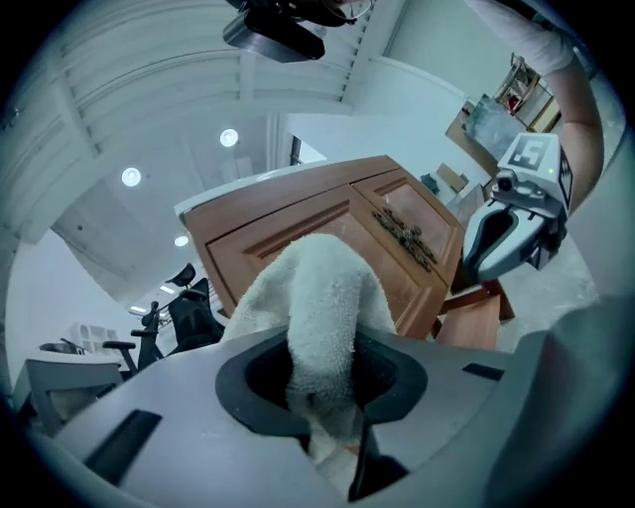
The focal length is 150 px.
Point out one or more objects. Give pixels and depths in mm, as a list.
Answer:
- brown doors (299,223): 220 mm
- cloth (322,299): 83 mm

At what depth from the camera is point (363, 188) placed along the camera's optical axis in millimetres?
299

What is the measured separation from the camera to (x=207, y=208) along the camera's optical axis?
7.54 inches

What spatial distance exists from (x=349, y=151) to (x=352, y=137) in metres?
0.334

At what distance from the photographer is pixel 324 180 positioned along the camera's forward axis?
0.283m

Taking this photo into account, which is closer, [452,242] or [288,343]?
[288,343]

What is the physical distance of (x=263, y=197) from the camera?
226mm

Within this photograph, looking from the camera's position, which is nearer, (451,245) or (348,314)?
(348,314)

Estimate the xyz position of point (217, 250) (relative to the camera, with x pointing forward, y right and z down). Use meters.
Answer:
(0.172, -0.129, -0.001)

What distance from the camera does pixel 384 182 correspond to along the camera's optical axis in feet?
1.108

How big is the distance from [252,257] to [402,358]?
0.183m

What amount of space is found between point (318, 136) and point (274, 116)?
65.14 inches

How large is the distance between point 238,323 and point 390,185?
0.409 metres

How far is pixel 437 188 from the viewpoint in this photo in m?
1.790

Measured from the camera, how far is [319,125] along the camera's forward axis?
10.385 ft

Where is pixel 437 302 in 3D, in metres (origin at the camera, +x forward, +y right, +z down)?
(0.198, 0.193, 0.083)

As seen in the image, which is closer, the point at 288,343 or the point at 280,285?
the point at 288,343

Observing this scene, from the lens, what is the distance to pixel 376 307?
0.383ft
